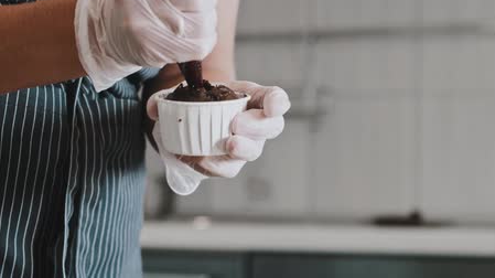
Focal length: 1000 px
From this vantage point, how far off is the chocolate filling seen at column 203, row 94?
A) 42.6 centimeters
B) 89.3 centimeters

B

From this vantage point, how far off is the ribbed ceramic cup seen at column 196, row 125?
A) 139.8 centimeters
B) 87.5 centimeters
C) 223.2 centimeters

B

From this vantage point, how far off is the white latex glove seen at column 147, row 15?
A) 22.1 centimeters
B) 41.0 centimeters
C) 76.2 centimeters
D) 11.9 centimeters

C

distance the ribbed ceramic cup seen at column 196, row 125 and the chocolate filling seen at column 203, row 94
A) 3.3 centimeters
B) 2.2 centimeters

A

